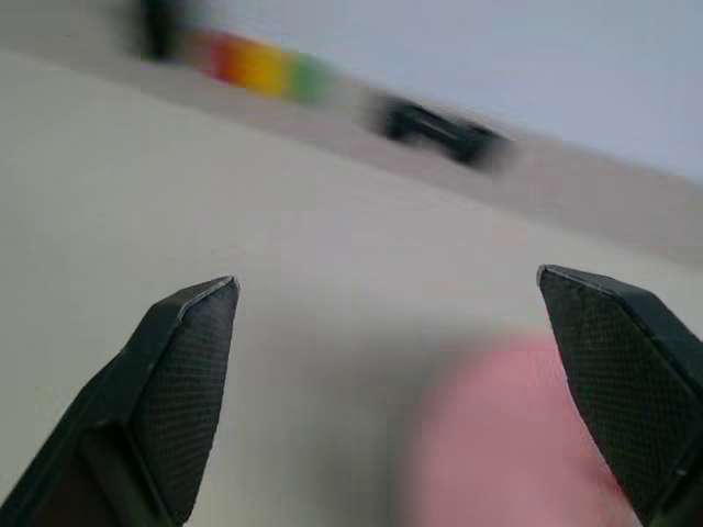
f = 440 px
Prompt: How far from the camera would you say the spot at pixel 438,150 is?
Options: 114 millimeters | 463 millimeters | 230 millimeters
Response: 463 millimeters

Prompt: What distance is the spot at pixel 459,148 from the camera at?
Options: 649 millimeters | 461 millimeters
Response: 461 millimeters

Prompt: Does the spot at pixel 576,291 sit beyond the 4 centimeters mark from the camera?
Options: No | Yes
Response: Yes

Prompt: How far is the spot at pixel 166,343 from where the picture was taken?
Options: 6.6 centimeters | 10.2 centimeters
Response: 6.6 centimeters

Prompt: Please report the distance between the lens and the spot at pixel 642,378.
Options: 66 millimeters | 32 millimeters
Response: 66 millimeters

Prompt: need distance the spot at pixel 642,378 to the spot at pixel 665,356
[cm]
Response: 0.6 centimeters

